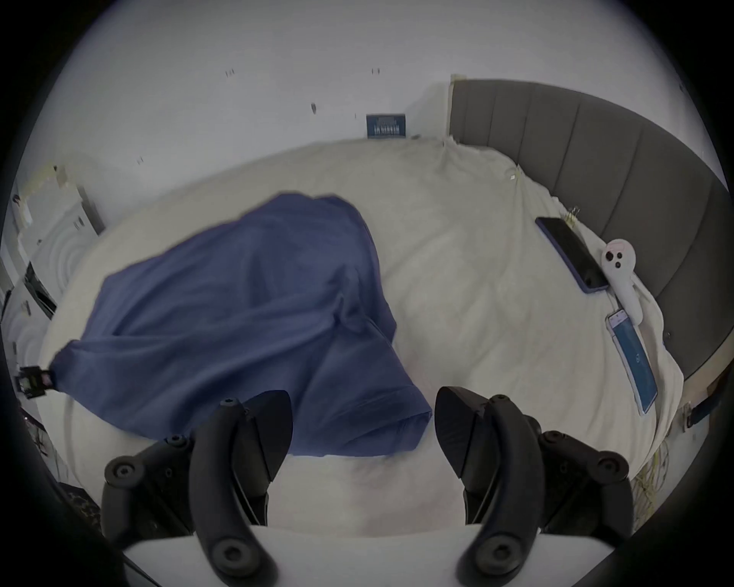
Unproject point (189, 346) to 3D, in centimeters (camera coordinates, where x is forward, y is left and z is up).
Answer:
(17.7, 19.0, -5.6)

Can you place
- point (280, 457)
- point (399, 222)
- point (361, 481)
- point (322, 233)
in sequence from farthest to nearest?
point (399, 222)
point (322, 233)
point (361, 481)
point (280, 457)

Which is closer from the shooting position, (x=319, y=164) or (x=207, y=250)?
(x=207, y=250)

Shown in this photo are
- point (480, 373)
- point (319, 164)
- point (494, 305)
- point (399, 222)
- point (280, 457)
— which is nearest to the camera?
point (280, 457)

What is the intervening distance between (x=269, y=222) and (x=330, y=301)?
6.16 inches

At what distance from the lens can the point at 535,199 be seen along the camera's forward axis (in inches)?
12.85

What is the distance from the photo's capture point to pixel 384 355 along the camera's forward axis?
0.167 m

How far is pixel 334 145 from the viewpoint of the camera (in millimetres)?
703

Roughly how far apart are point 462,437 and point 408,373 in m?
0.090

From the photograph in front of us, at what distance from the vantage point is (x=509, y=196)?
1.123 ft

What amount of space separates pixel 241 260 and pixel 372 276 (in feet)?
0.537

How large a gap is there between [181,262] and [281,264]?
0.668ft

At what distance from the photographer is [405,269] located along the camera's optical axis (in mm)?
236

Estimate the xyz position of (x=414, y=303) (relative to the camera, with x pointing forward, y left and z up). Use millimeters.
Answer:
(209, -46, -9)

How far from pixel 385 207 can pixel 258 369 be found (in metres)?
0.284

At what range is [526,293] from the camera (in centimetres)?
20.8

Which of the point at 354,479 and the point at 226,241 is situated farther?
the point at 226,241

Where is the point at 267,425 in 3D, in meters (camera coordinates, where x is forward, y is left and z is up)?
(0.079, 0.045, -0.059)

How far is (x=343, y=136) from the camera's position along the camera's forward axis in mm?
794

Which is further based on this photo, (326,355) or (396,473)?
(326,355)

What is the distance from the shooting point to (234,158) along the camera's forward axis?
0.754m

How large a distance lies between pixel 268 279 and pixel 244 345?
0.078 m

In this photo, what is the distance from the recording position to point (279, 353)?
172mm
